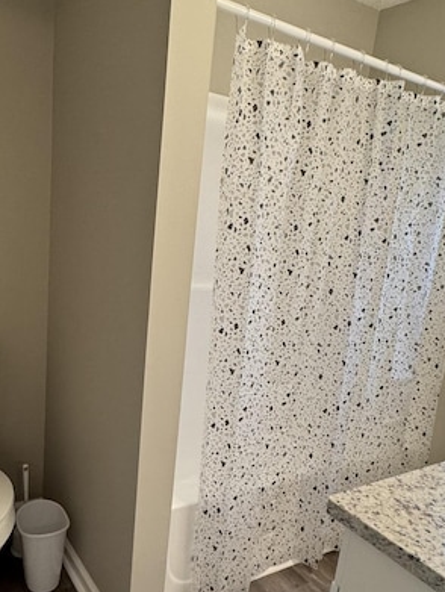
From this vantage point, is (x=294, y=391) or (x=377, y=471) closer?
(x=294, y=391)

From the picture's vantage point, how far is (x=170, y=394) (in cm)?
138

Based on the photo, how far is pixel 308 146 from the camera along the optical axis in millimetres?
1687

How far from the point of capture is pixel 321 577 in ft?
6.41

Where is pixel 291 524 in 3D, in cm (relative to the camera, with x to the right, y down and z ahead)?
(28, 94, 193)

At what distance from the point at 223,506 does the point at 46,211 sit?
1335 mm

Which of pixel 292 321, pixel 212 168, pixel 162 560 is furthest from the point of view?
pixel 212 168

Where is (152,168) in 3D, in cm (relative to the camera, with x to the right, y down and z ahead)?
(-18, -31, 130)

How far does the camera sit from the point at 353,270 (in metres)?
1.90

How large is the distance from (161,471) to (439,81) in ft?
7.19

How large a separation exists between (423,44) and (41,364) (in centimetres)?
231

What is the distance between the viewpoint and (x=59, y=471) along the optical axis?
194 cm

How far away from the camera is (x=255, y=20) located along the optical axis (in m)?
1.49

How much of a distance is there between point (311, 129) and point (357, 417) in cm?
116

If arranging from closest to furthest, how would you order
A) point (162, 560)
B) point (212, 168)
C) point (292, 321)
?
1. point (162, 560)
2. point (292, 321)
3. point (212, 168)

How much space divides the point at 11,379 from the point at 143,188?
1137 millimetres

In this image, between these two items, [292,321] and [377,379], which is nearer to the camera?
[292,321]

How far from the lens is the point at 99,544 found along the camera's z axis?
5.22 feet

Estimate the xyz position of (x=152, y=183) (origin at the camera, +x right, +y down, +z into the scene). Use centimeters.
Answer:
(-18, -27, 130)

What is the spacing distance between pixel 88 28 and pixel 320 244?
40.0 inches

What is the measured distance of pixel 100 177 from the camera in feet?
5.20

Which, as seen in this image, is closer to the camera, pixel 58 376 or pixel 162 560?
pixel 162 560

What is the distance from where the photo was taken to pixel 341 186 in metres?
1.79
